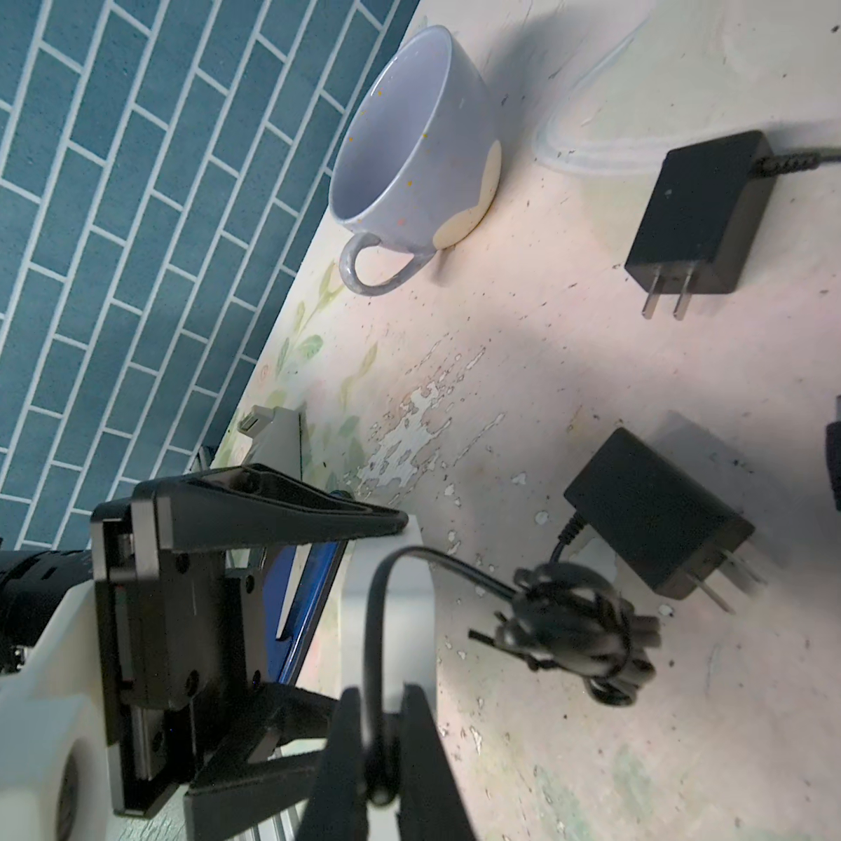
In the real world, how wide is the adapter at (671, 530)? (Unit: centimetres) 3.4 cm
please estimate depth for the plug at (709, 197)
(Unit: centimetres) 18.1 cm
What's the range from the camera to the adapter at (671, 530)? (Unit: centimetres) 16.0 cm
